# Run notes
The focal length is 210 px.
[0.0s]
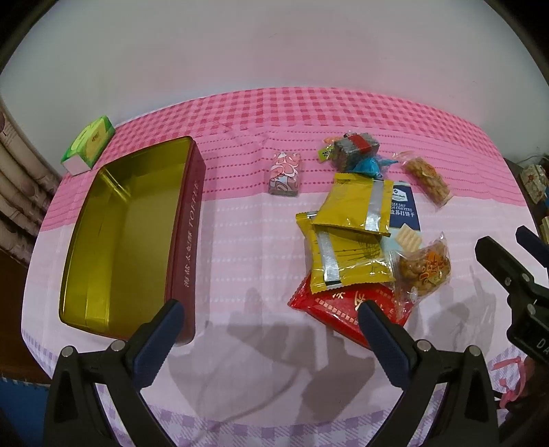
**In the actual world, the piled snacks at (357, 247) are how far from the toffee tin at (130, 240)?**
Around 26.4 cm.

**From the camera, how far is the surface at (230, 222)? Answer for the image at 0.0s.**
Around 22.5 cm.

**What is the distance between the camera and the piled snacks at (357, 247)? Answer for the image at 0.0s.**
Around 17.1 cm.

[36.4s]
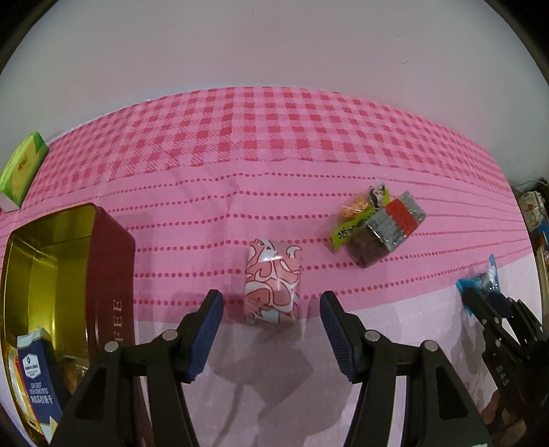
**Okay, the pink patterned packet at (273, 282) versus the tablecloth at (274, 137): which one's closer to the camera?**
The pink patterned packet.

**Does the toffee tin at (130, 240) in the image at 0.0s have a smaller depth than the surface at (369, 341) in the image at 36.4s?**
No.

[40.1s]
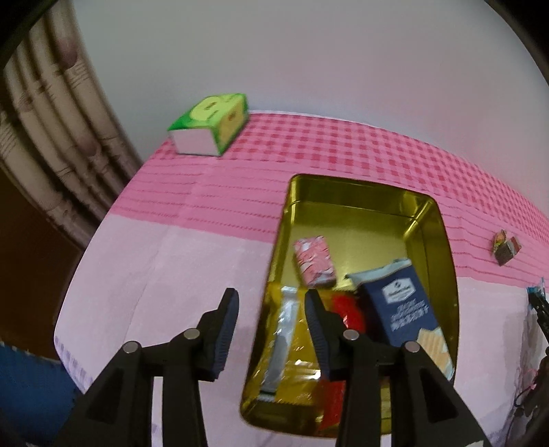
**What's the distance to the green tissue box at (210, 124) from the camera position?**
Around 27.7 cm.

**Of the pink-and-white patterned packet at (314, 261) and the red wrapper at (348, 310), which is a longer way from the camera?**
The pink-and-white patterned packet.

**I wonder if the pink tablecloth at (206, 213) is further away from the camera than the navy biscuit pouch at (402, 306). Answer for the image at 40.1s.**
Yes.

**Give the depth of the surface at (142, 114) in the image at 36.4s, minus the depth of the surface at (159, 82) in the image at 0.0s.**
-10.3 cm.

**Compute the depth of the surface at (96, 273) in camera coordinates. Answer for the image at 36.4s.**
Around 9.0 cm.

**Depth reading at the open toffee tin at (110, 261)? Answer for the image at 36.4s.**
Around 10.6 cm.

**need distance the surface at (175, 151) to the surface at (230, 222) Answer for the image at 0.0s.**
Around 13.3 cm.

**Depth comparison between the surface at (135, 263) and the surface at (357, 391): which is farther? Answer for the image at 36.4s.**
The surface at (135, 263).

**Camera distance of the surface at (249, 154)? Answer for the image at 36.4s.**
Around 18.3 cm.

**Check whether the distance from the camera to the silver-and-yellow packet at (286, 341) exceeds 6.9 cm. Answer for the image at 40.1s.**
Yes.

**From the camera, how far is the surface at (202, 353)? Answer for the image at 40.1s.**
Around 7.0 cm.

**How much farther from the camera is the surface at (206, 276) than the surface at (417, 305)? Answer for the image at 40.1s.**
Around 9.2 cm.

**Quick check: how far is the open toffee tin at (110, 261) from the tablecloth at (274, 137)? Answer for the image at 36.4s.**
Around 18.2 cm.

